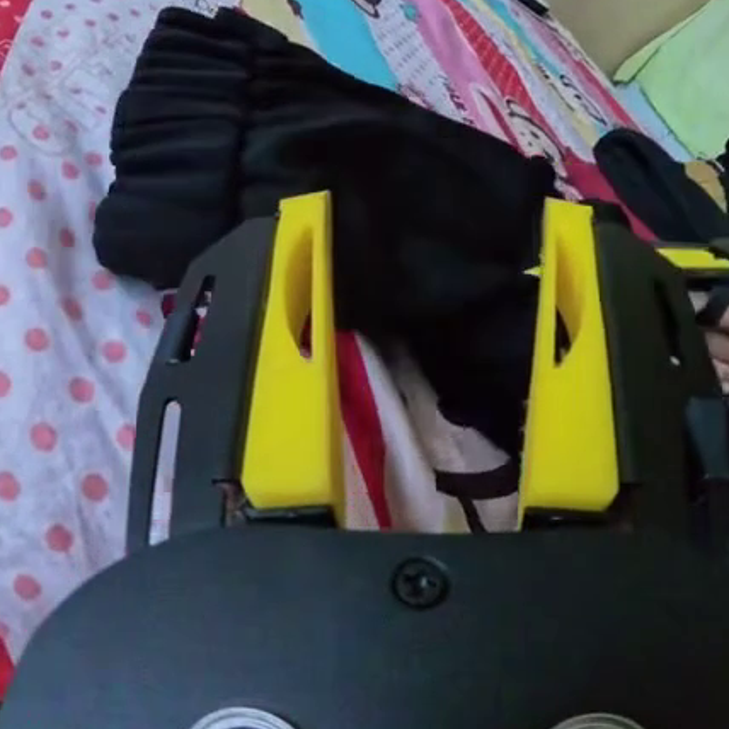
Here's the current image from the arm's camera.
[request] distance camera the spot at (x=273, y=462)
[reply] 3.0in
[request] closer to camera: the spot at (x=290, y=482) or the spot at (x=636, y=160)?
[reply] the spot at (x=290, y=482)
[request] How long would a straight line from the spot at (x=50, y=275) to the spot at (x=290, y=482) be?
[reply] 5.9in
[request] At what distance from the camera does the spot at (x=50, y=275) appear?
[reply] 6.5in
